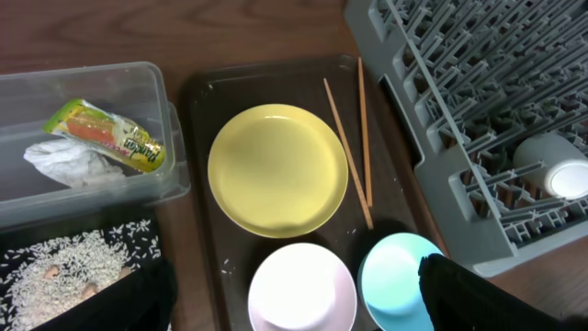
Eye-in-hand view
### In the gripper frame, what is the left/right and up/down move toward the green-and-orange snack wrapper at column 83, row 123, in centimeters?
Left by 24.7 centimeters / down by 3.5 centimeters.

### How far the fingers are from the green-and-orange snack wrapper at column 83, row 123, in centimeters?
Roughly 35.9 centimeters.

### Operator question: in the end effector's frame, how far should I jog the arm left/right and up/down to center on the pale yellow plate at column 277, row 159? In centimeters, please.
Left by 2.6 centimeters / down by 10.1 centimeters.

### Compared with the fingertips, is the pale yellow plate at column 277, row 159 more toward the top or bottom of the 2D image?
Top.

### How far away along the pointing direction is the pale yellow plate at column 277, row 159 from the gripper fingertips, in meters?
Roughly 0.302 meters.

